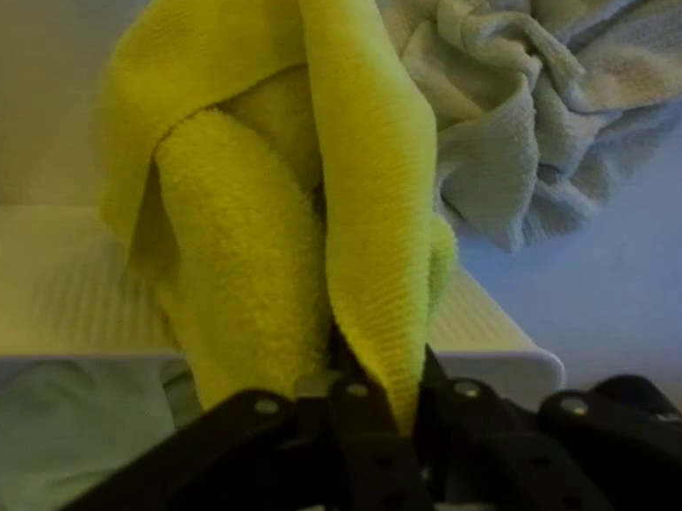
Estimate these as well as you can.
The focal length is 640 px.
Q: Point <471, 307> is how far from the camera, in meters?
A: 0.331
Q: please estimate depth for point <666, 287>
Answer in meters.
A: 0.516
Q: Guess how far point <342, 102> is from the lens. Answer in meters.
A: 0.153
Q: Tell me the distance between the camera and point <367, 144>. Answer in meters.
A: 0.150
